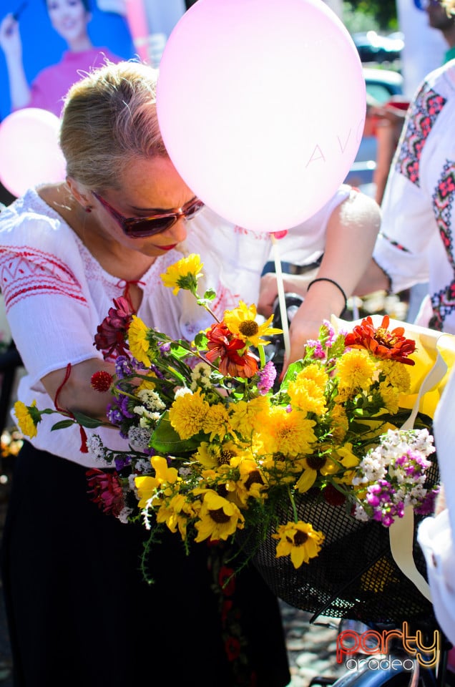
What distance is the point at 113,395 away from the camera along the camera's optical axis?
115cm

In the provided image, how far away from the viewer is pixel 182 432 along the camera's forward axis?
999mm

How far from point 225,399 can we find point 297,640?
6.51 ft

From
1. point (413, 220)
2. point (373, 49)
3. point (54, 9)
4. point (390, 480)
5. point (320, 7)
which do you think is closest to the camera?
point (390, 480)

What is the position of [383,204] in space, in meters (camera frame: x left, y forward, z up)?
(-0.49, 2.12, 0.43)

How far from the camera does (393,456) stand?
0.92 metres

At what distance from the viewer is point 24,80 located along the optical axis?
4.27m

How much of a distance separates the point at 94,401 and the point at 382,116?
372cm

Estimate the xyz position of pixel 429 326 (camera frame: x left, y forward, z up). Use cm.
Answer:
(-59, 200, 5)

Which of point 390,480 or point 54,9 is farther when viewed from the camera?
point 54,9

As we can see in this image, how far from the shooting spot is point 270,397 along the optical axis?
107 cm

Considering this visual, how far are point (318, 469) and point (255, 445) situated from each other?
0.33ft

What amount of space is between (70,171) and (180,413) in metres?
0.72

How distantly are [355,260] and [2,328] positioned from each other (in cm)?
350

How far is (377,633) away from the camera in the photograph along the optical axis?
136 centimetres

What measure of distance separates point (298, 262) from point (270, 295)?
0.43 feet

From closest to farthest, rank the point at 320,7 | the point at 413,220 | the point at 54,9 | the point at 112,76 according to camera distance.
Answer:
the point at 320,7 → the point at 112,76 → the point at 413,220 → the point at 54,9

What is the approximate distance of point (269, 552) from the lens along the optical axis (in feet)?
3.56

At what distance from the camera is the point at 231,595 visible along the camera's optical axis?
1822 mm

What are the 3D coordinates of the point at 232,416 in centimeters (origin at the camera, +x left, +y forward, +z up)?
(-1, 101, -11)

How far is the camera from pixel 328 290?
1570 mm

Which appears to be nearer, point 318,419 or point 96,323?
point 318,419

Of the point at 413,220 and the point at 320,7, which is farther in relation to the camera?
the point at 413,220
